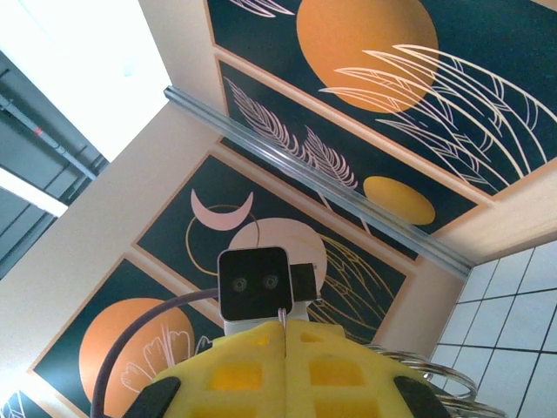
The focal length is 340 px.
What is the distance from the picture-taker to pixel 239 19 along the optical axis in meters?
0.603

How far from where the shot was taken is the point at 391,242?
876 millimetres

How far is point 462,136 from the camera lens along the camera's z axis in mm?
532

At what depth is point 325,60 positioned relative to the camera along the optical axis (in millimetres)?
569

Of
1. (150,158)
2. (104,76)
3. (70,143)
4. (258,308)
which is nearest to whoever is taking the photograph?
(258,308)

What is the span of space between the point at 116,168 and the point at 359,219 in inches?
26.12

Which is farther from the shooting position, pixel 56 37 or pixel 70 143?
pixel 70 143

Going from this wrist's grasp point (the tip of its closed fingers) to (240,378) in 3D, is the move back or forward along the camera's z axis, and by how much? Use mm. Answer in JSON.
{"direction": "back", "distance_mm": 23}

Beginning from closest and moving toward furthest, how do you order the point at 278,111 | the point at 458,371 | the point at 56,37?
the point at 458,371
the point at 278,111
the point at 56,37

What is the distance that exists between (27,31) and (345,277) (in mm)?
1870

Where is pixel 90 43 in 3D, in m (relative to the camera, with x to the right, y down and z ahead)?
(-1.015, -0.914, 1.836)

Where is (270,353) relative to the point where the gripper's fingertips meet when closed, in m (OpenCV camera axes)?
(-0.004, -0.005, -0.021)

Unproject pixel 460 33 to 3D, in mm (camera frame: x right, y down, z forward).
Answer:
(218, -213, 406)

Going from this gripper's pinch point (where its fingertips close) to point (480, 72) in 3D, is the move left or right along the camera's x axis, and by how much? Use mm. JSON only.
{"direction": "right", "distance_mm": 255}

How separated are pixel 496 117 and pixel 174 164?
0.747 m

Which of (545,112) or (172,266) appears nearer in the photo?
(545,112)

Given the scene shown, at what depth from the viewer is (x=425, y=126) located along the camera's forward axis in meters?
0.563

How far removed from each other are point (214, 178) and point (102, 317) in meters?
0.435

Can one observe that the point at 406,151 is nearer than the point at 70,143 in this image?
Yes

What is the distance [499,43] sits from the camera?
1.276 ft

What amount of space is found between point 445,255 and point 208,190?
2.043 feet

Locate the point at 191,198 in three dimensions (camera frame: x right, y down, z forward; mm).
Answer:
(-229, -36, 906)

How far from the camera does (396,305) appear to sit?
2.697 ft

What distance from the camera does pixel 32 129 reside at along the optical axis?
2115 millimetres

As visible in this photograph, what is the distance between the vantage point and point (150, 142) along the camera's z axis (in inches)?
37.60

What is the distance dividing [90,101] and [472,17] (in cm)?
226.5

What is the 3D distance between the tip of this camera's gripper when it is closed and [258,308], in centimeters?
10.5
